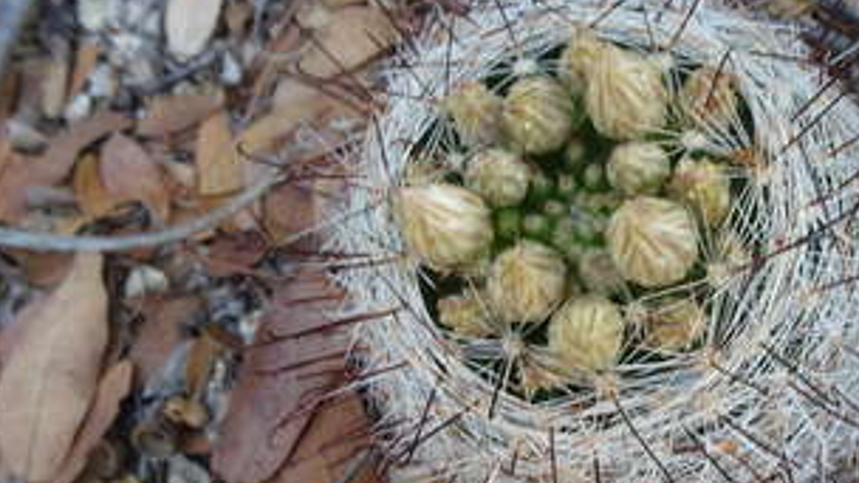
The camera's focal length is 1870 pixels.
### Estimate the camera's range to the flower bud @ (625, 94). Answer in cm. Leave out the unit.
27

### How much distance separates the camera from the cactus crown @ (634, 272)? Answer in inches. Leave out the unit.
11

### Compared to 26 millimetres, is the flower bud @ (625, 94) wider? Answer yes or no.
no

